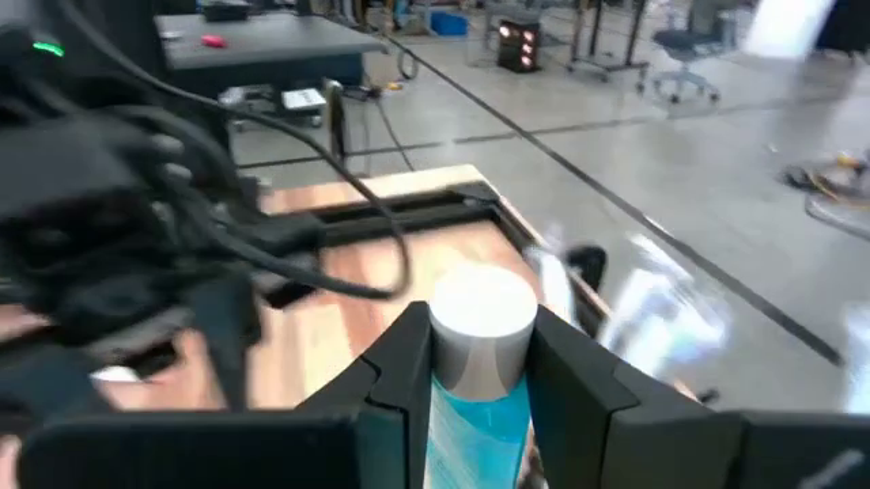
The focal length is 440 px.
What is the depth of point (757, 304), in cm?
174.4
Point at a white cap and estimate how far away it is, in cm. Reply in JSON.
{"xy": [484, 300], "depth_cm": 9.2}
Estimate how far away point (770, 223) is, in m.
2.259
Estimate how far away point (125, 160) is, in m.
0.161
